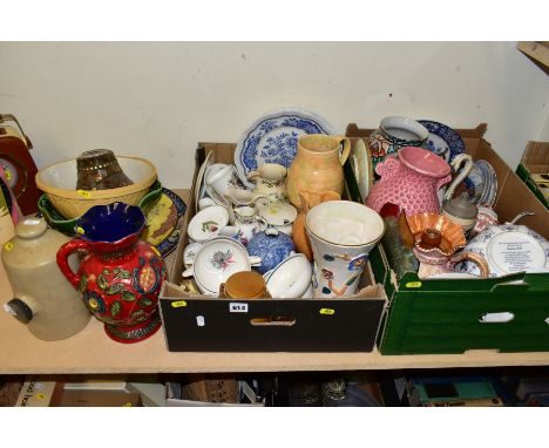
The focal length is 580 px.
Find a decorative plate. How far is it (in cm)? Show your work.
Location: (276, 138)
Opposite edges: (235, 163), (318, 115)
Span in the image = √((318 - 235)² + (163 - 115)²) = 96 px
Real span ≈ 22.4 cm
Distance from the camera = focal length × real span / span in the image = 580 × 22.4 / 96 = 135.3 cm
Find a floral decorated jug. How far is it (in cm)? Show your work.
Location: (116, 271)
Opposite edges: (97, 205), (137, 340)
Span in the image = √((137 - 97)² + (340 - 205)²) = 141 px
Real span ≈ 25.2 cm
Distance from the camera = focal length × real span / span in the image = 580 × 25.2 / 141 = 103.7 cm
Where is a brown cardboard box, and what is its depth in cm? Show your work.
Location: (277, 312)
Opposite edges: (167, 282), (373, 338)
Span in the image = √((373 - 167)² + (338 - 282)²) = 213 px
Real span ≈ 38.8 cm
Distance from the camera = focal length × real span / span in the image = 580 × 38.8 / 213 = 105.7 cm
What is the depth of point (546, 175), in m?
1.312
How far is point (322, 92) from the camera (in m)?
1.401
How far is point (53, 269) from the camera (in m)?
1.050
